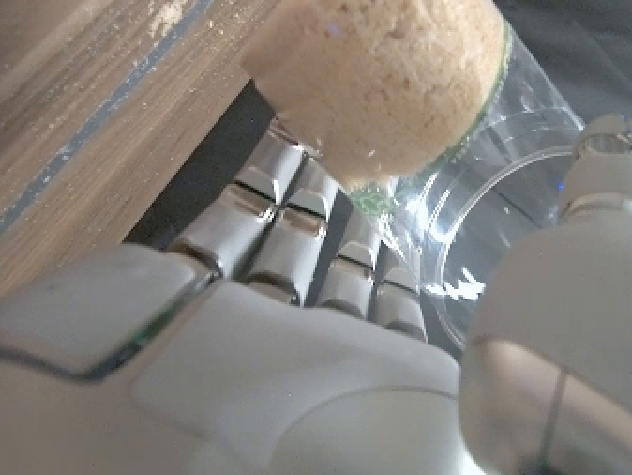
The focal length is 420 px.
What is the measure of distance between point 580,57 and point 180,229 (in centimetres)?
78.0

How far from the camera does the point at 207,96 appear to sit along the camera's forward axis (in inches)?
17.47

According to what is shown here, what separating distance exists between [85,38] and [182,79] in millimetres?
148

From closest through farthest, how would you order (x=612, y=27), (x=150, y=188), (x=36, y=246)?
1. (x=36, y=246)
2. (x=150, y=188)
3. (x=612, y=27)

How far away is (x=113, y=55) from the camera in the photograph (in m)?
0.238

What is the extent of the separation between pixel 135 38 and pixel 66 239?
0.173 m

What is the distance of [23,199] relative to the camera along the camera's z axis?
25.8cm

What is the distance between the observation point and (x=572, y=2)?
0.743 m

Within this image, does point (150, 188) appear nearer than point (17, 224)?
No

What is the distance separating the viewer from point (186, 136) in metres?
0.471

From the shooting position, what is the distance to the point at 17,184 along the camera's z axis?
24.1 cm

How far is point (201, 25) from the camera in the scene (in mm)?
314

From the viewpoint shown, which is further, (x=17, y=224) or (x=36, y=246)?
(x=36, y=246)

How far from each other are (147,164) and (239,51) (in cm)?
13.8

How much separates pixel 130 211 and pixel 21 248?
0.557 ft

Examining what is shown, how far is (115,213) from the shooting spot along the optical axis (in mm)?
420

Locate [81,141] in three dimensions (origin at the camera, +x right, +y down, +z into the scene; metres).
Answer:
(-0.134, -0.053, 0.271)

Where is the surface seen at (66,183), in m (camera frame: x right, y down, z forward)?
(-0.151, -0.032, 0.290)

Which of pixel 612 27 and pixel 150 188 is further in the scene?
pixel 612 27

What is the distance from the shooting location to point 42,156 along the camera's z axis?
0.244m

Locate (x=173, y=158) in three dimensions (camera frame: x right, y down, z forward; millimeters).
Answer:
(-148, -80, 480)

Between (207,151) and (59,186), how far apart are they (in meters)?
0.283

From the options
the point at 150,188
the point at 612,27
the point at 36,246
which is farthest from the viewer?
the point at 612,27
